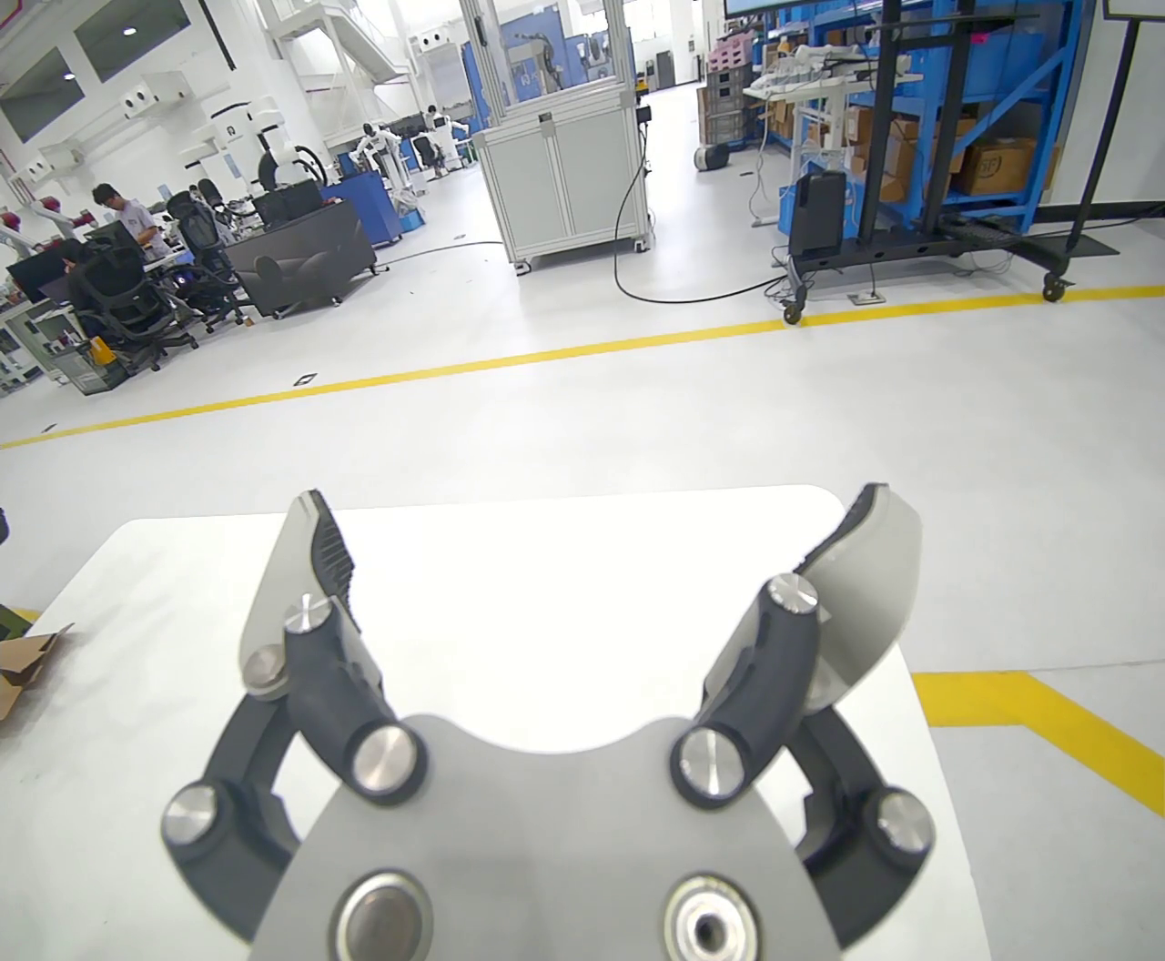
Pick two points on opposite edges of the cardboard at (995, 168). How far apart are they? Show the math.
True span ≈ 23.3 cm
Edge pixels: (995, 140), (995, 194)
Apparent span = 194 - 140 = 54 px
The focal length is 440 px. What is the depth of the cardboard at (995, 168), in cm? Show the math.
Depth = focal length * true span / apparent span = 440 * 23.3 / 54 = 189.9 cm
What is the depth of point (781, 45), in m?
3.40
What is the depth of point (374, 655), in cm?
40.0
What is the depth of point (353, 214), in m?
2.52
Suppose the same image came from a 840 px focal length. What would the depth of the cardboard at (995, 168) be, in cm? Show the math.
Depth = focal length * true span / apparent span = 840 * 23.3 / 54 = 362.4 cm
